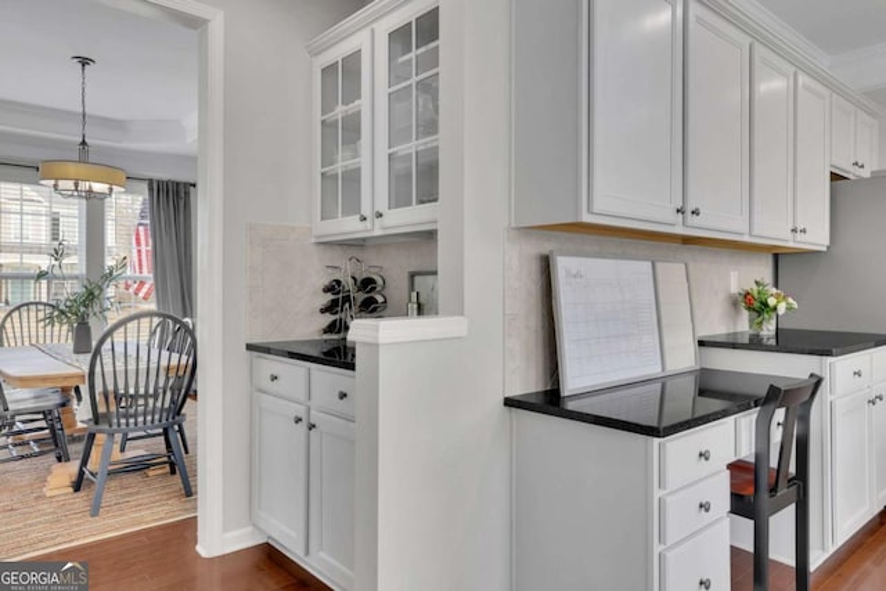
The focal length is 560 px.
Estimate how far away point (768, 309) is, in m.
2.958
